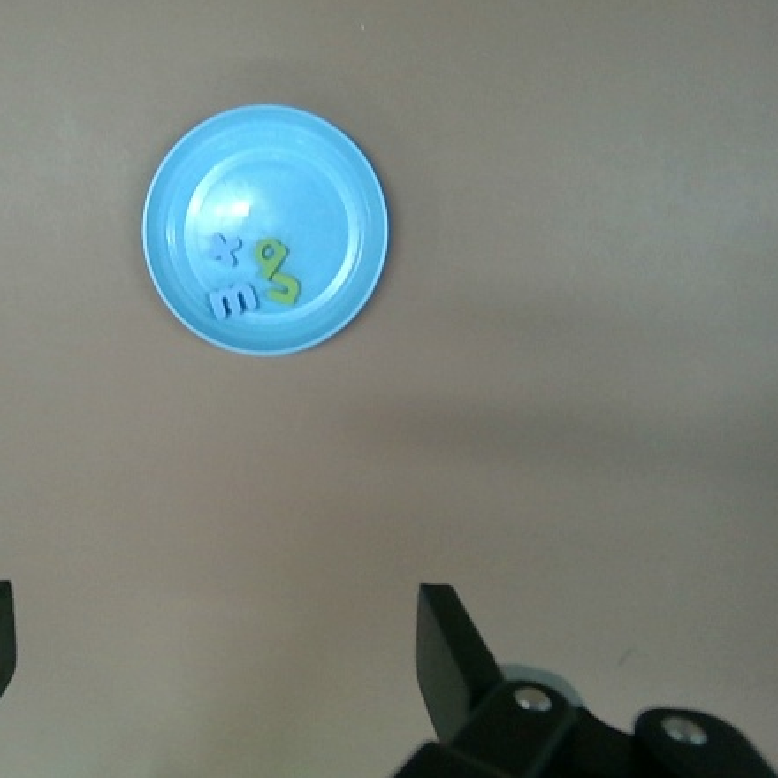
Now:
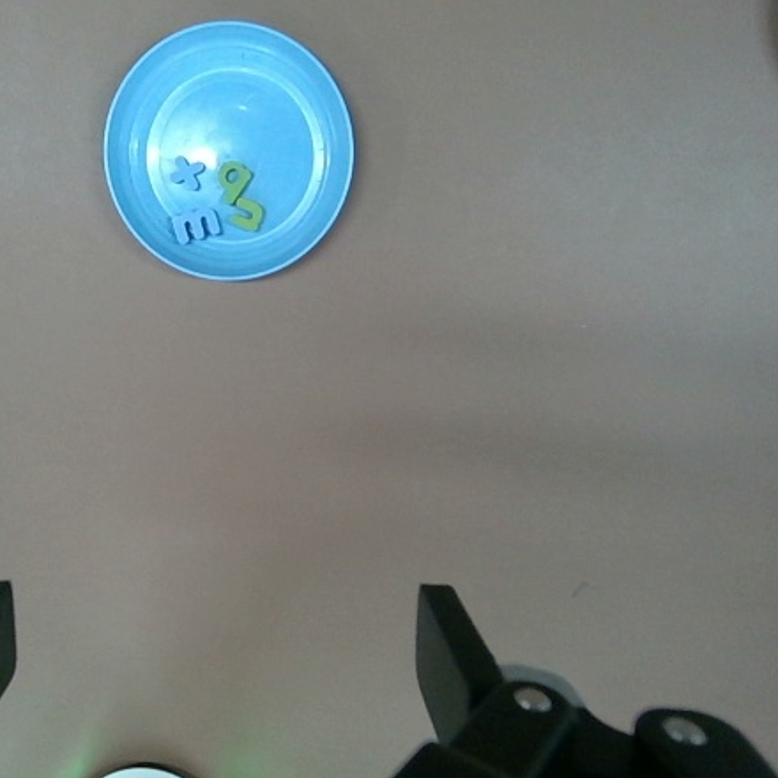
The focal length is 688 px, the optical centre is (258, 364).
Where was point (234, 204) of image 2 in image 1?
[270, 279]
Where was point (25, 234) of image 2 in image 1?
[66, 309]
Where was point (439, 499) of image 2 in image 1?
[479, 566]
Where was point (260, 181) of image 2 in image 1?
[296, 256]
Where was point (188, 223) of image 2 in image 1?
[225, 298]
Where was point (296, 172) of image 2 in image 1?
[331, 246]
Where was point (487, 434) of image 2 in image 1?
[526, 501]
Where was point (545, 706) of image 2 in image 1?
on the gripper
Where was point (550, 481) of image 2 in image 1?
[593, 548]
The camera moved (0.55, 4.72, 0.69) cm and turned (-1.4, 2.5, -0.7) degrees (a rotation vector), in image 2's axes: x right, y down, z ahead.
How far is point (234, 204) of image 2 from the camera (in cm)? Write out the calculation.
Match in image 1: (270, 279)
Lens distortion: small
Corrected for the turn = (270, 279) rotated by (1.4, -2.5, 0.7) degrees = (241, 262)
Shift in y = 262 − 204 = 58 px
Pixels from centre = 262 − 364 = -102 px
Depth = (focal length × move down − pixels from centre × move ahead) ÷ shift = (688 × 4.72 − (-102) × 0.69) ÷ 58 = (3247.36 − (-70.38)) ÷ 58 = 3317.74 ÷ 58 = 57.2 cm
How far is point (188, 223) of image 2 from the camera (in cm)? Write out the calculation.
Match in image 1: (225, 298)
Lens distortion: small
Corrected for the turn = (225, 298) rotated by (1.4, -2.5, 0.7) degrees = (196, 280)
Shift in y = 280 − 223 = 57 px
Pixels from centre = 280 − 364 = -84 px
Depth = (focal length × move down − pixels from centre × move ahead) ÷ shift = (688 × 4.72 − (-84) × 0.69) ÷ 57 = (3247.36 − (-57.96)) ÷ 57 = 3305.32 ÷ 57 = 58.0 cm
